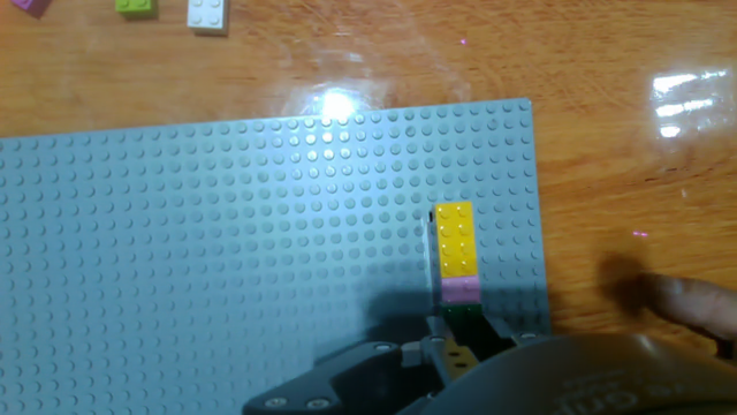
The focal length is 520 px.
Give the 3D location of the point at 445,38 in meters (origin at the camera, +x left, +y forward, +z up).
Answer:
(-0.034, 0.253, 0.083)

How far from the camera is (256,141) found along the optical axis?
0.789 ft

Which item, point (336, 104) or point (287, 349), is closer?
point (287, 349)

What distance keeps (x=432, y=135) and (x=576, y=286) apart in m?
0.10

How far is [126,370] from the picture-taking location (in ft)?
0.71

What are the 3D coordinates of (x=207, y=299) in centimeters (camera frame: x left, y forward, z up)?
(7.1, 21.9, -3.8)

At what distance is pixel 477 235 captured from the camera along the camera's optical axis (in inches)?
9.41

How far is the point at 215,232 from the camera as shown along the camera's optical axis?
22.3 centimetres

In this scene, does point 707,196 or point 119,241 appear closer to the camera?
point 119,241

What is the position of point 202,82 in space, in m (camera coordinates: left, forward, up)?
(0.082, 0.247, 0.060)

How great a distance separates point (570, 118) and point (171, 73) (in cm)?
19.3

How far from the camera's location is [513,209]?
0.24 m

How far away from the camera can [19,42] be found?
0.24m

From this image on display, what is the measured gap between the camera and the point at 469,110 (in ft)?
0.81

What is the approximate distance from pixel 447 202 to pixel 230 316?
0.11m

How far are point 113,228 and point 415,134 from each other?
141mm

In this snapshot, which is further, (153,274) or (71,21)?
(71,21)

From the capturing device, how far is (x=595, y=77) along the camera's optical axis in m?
0.26

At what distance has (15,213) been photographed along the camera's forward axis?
233mm

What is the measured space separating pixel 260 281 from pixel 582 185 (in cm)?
15.9

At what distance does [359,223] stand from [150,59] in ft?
0.41
